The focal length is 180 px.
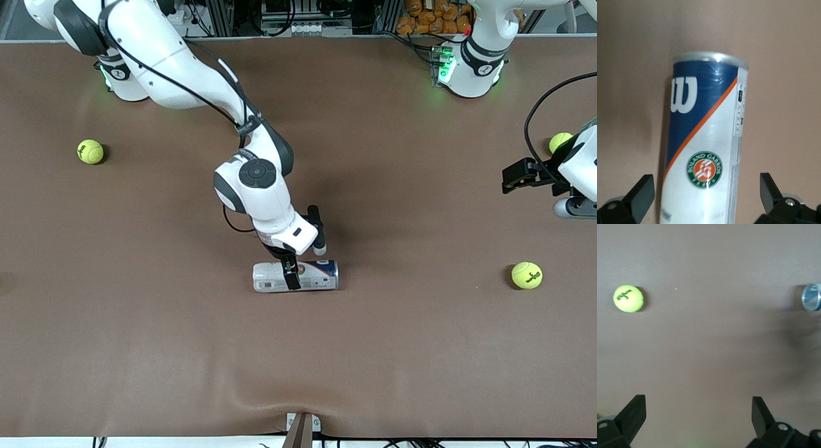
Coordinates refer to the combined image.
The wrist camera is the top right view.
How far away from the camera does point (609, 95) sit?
196 mm

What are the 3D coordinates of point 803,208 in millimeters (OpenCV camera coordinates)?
(53, 55, 98)

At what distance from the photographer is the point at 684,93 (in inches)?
6.09

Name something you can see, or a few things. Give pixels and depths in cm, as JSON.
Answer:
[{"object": "can", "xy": [704, 130], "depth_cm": 15.1}]

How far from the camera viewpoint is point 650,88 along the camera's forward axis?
20.7cm

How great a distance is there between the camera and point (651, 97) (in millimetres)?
207

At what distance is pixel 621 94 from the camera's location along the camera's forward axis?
7.83 inches

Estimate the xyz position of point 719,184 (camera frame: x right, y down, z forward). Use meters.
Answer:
(0.009, 0.062, 0.154)

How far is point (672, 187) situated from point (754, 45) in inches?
7.88

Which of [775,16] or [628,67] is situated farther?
[775,16]

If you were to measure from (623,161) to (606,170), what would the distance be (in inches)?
0.73

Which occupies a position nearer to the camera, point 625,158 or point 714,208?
point 714,208

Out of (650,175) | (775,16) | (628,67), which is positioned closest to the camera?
(650,175)

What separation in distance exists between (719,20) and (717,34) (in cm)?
1.8

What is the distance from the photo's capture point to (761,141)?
9.70 inches

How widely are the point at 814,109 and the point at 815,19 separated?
0.459ft

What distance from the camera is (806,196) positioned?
26.5cm

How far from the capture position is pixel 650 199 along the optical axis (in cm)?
14.5
